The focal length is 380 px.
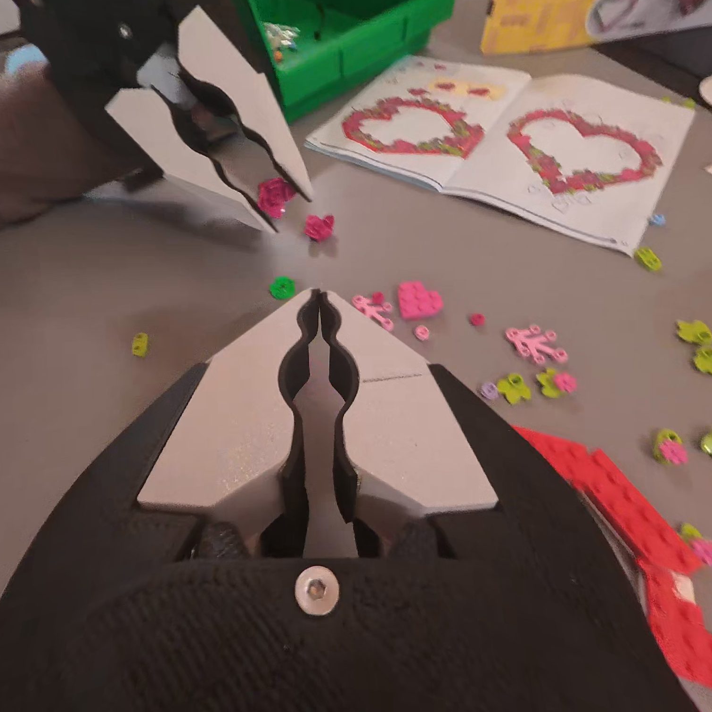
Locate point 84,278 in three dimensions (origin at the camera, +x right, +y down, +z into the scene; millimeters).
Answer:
(-195, -56, 250)

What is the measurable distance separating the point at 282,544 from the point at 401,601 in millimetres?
137

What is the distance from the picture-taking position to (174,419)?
79mm

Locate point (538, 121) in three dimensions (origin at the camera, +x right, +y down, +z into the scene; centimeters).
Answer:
(14.0, -18.3, 29.6)

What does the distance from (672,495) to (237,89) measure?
26.9cm

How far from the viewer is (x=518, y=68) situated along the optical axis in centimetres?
34.7

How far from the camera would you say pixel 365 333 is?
10.8cm

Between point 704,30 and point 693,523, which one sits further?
point 704,30

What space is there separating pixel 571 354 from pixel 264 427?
18.8cm

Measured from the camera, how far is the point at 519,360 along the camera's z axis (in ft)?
0.694

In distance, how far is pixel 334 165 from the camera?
0.969ft

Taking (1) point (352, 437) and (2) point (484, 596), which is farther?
(1) point (352, 437)

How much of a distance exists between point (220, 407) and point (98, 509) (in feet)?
0.093

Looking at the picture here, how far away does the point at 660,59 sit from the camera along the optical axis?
0.339m

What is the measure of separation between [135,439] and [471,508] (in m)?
0.065

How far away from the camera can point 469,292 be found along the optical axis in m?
0.233

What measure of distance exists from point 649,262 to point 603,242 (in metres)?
0.026

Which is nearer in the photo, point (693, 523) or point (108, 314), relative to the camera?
point (693, 523)

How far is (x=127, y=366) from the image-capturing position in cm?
21.6

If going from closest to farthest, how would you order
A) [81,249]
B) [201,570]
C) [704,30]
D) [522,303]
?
[201,570]
[522,303]
[81,249]
[704,30]

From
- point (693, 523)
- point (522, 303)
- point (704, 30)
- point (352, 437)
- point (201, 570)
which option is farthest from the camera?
point (704, 30)

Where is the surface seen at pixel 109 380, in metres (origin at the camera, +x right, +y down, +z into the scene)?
(-0.146, 0.014, 0.213)

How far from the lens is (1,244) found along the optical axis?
27.1 centimetres
